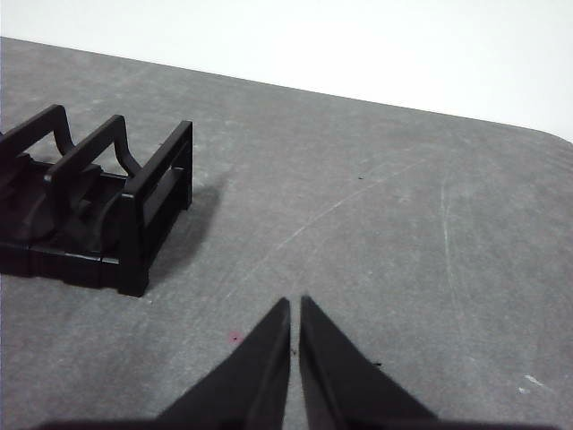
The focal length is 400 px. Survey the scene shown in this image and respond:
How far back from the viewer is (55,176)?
0.235m

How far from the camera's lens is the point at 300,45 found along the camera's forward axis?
65.9 cm

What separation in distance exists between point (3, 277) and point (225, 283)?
0.470 ft

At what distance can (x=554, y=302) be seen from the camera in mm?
329

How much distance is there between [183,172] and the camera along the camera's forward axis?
1.096 feet

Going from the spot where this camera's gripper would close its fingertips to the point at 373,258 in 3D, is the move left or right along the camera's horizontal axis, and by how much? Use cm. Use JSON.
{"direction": "right", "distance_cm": 6.7}

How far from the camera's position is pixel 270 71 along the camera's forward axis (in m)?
0.685

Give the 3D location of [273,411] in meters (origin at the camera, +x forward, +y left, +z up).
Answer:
(0.087, 0.004, -0.043)

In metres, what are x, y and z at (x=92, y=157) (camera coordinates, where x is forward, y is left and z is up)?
(0.277, 0.137, 0.039)

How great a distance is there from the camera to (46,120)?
0.300 meters

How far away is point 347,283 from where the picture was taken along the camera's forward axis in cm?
31.1

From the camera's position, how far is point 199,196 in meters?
0.378

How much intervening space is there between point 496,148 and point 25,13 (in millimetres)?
792

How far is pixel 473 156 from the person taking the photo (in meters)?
0.566

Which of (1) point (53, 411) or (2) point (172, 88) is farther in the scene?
(2) point (172, 88)

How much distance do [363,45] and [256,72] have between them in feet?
0.599

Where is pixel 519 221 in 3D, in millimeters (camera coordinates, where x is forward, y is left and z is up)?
(432, -240, -8)

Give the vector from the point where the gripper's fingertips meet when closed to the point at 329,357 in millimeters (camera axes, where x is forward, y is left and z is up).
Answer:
(-39, -7, 0)

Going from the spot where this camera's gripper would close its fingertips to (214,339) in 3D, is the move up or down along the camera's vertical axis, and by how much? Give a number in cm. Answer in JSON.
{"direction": "down", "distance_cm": 4.8}

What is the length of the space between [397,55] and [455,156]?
0.685 ft

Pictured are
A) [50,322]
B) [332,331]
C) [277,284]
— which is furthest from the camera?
[277,284]

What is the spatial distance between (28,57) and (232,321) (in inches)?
23.35

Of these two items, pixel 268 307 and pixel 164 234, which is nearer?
pixel 268 307

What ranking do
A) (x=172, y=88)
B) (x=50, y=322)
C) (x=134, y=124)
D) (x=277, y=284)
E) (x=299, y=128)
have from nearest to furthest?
(x=50, y=322) → (x=277, y=284) → (x=134, y=124) → (x=299, y=128) → (x=172, y=88)

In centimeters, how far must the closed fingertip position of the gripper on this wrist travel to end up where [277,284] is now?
17.7

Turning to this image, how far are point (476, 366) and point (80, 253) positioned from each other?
10.45 inches

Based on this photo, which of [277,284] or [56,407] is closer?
[56,407]
